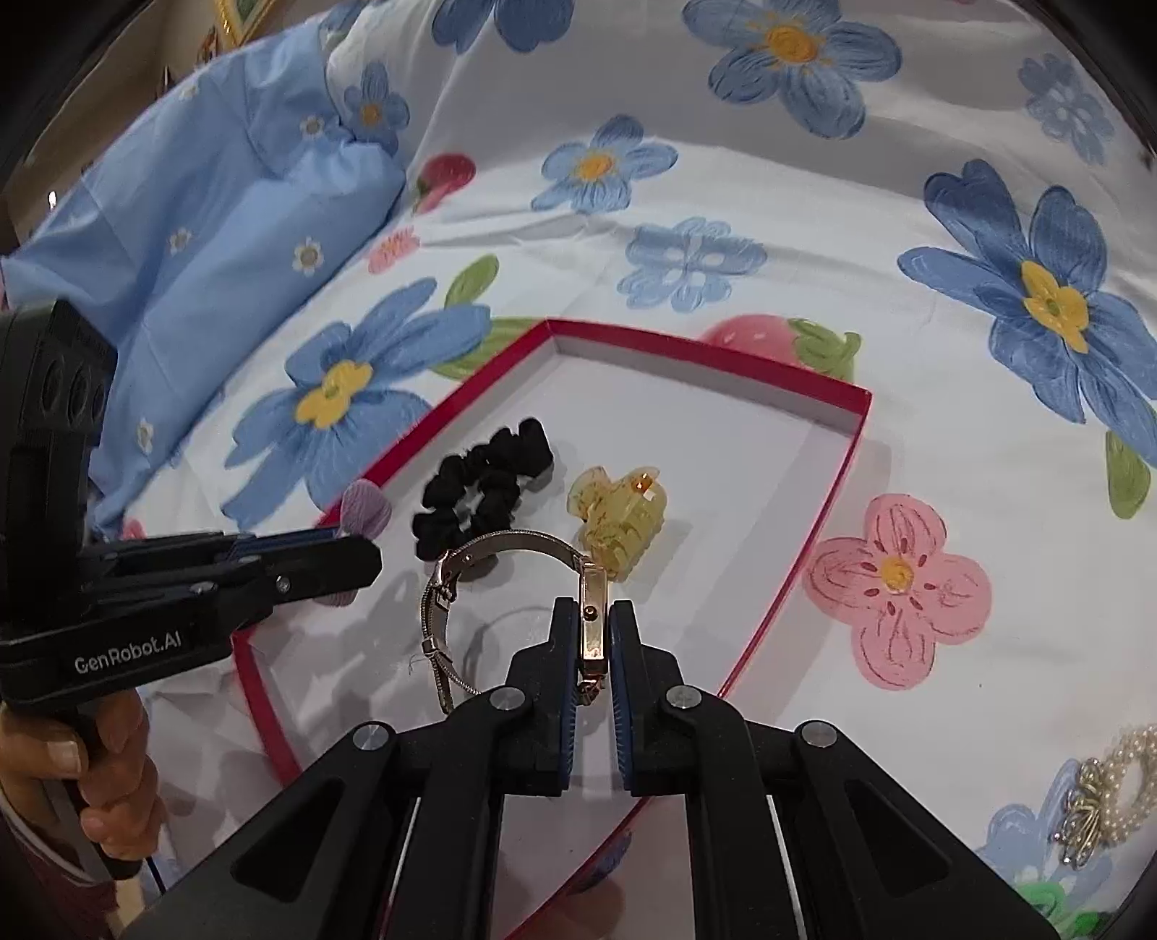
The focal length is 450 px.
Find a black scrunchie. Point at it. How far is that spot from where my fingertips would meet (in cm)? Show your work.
Where the fingertips would meet: pixel (591, 619), depth ≈ 12.9 cm
Black scrunchie: pixel (482, 489), depth ≈ 21.2 cm
Forward = object depth - fingertip depth = 21.2 - 12.9 = 8.3 cm
Right of the fingertips ≈ -5.2 cm
Down from the fingertips ≈ -4.0 cm
Total distance = √(forward² + right² + down²) = √(8.3² + (-5.2)² + (-4.0)²) = 10.6 cm
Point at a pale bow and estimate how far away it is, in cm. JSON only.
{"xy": [366, 507], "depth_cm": 15.6}
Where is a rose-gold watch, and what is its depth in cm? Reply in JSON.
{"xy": [497, 573], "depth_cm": 19.6}
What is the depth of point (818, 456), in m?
0.187
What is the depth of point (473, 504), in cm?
21.2
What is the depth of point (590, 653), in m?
0.109
